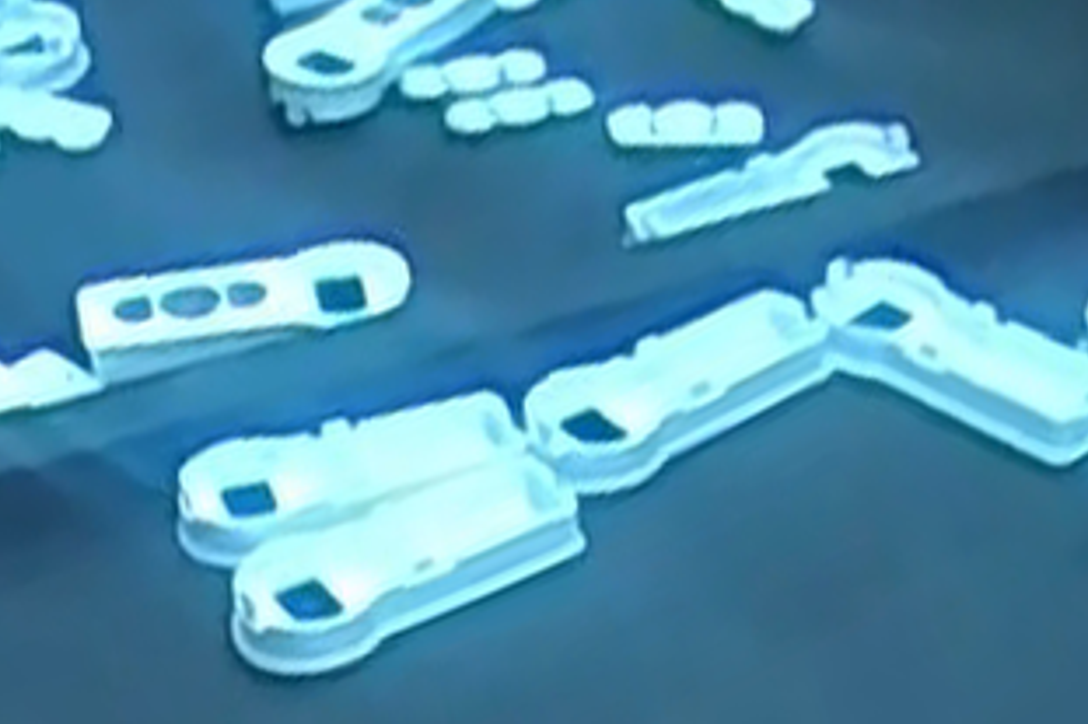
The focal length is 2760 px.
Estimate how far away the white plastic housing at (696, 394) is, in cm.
45.6
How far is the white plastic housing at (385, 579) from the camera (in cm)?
42.8
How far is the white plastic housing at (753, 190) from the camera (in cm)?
49.4
